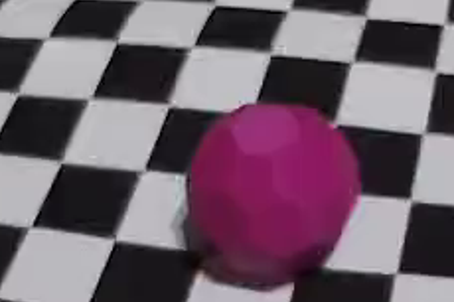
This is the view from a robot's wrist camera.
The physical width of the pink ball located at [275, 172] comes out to 3.2cm.
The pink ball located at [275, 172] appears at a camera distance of 19.8cm.
